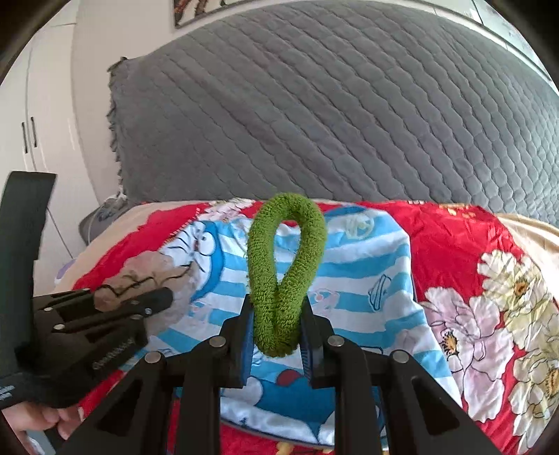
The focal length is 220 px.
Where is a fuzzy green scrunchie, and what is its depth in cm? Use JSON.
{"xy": [276, 303], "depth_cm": 10.0}
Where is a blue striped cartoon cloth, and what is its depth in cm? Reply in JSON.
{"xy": [362, 288], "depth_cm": 21.8}
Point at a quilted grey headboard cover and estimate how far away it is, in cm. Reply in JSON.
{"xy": [354, 100], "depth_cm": 35.7}
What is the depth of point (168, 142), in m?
0.51
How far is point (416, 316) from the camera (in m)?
0.13
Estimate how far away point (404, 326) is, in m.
0.13
